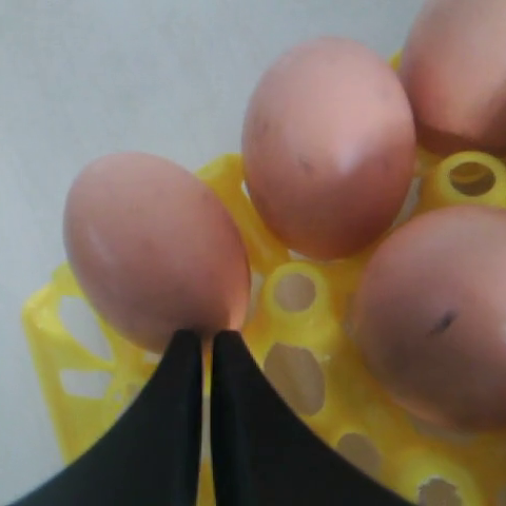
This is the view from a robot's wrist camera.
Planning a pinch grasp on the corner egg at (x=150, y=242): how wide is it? 3.9 centimeters
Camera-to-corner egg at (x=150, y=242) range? 11.1 centimeters
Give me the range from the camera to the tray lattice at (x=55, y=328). 15.8 centimeters
